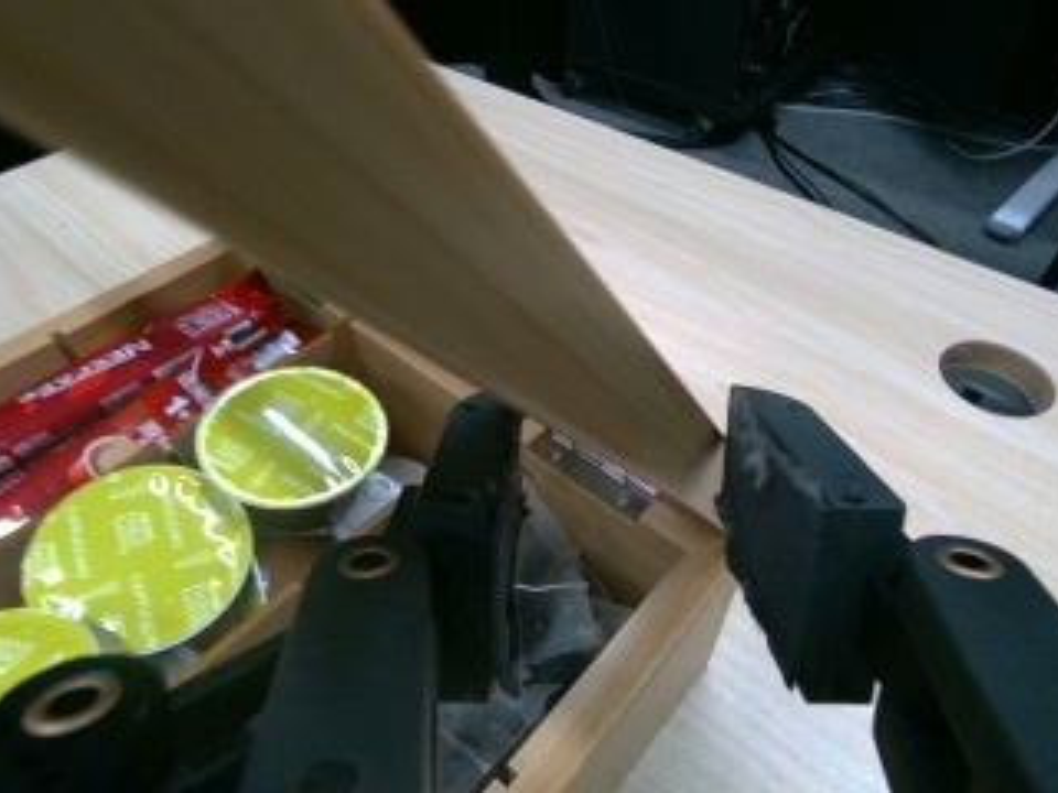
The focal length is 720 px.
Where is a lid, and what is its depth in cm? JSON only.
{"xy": [137, 560], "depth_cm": 18.5}
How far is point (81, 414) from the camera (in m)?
0.211
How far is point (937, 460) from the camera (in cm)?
29.9
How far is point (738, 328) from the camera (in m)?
0.356
